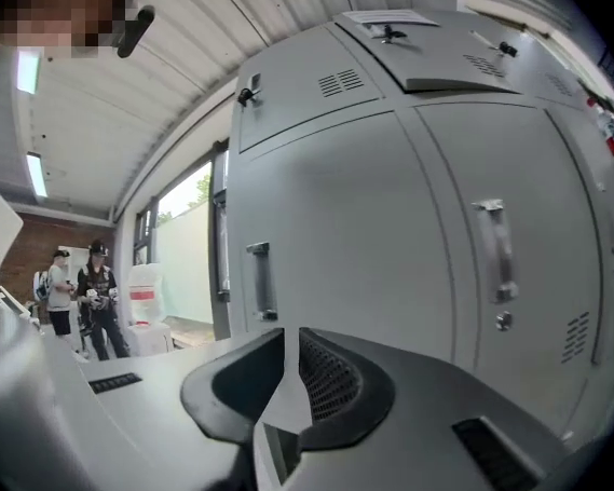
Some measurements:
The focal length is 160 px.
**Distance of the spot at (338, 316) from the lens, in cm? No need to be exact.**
~17 centimetres.

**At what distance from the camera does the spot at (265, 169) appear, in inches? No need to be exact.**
~9 inches.

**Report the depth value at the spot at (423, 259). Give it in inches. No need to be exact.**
~6 inches.

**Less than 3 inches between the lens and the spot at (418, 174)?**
No.

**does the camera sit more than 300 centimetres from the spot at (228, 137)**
No.

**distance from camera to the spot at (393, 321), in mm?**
~152 millimetres.

